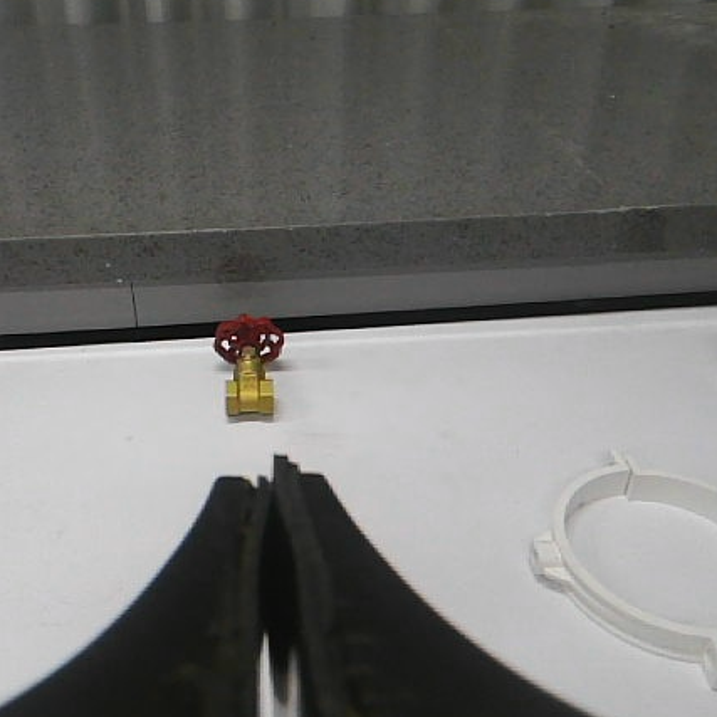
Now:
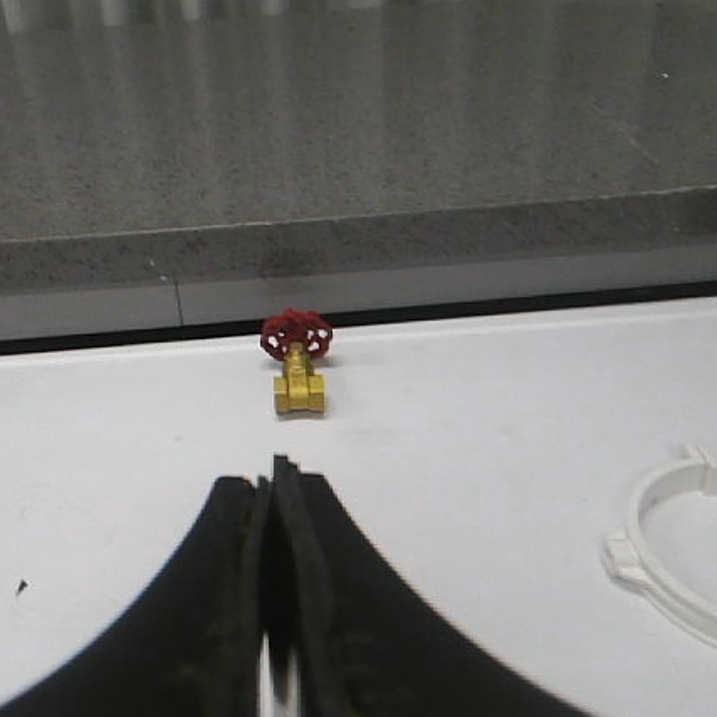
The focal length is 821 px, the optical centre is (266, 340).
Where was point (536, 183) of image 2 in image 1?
[483, 198]
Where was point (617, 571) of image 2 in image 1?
[541, 571]
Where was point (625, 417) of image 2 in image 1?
[560, 425]
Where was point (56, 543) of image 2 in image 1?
[4, 541]
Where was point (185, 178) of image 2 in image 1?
[143, 182]
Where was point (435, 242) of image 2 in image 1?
[385, 252]
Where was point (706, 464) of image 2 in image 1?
[630, 470]
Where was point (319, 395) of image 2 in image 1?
[269, 398]
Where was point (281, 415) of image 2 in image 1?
[231, 417]
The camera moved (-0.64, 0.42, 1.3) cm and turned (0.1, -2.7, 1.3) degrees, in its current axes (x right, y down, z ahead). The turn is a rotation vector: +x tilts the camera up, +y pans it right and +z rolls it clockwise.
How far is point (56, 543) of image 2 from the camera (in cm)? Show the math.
Same point in image 1: (4, 541)
Lens distortion: small
Without the rotation = (4, 541) rotated by (-0.1, 2.7, -1.3) degrees = (50, 545)
Shift in x = 50 - 56 = -6 px, too small to triangulate
Depth ≈ 47.5 cm
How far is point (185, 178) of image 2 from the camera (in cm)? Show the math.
Same point in image 1: (143, 182)
Lens distortion: small
Without the rotation = (143, 182) rotated by (-0.1, 2.7, -1.3) degrees = (179, 187)
Shift in y = 187 - 178 = 9 px, too small to triangulate
Depth ≈ 65.5 cm
